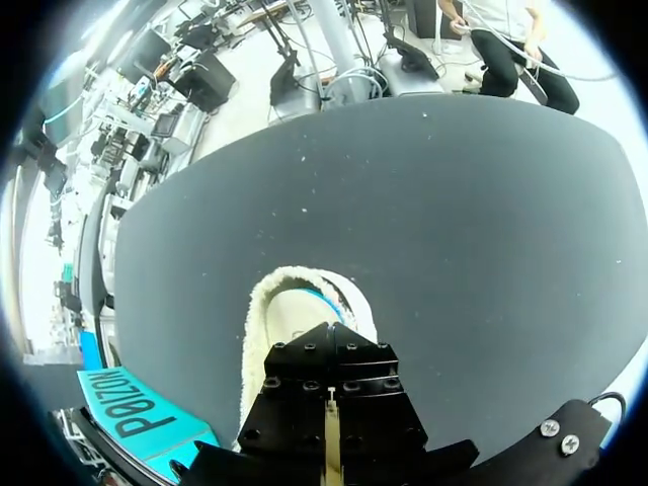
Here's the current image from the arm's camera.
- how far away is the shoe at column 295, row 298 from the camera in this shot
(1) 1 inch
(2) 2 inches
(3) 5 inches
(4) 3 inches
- (3)
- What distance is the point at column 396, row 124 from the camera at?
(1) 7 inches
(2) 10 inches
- (1)
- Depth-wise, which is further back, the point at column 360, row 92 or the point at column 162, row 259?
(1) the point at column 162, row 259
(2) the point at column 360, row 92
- (2)
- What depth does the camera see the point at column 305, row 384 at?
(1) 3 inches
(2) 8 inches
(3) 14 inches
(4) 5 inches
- (1)
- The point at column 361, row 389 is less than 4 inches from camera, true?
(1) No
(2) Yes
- (2)
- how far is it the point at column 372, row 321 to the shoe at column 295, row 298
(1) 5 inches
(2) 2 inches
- (2)
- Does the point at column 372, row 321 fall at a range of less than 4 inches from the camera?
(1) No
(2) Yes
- (1)
